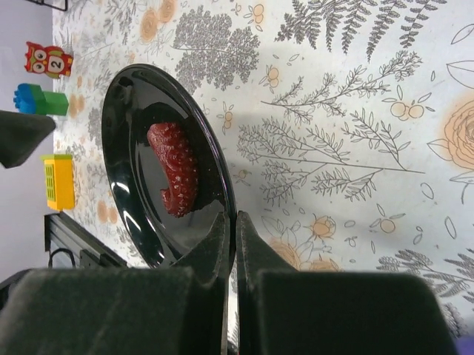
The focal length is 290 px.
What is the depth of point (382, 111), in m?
0.192
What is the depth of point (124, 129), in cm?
21.2
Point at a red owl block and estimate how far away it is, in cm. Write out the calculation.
Pixel: (49, 61)
Opposite edges: (45, 74), (50, 46)
Size in pixels = √((50 − 45)² + (74 − 46)²) = 28 px
Real size ≈ 5.0 cm
Depth = focal length × real size / size in pixels = 290 × 5.0 / 28 = 51.8 cm
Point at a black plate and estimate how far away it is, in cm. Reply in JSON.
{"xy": [144, 96], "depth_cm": 18.5}
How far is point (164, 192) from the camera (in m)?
0.186
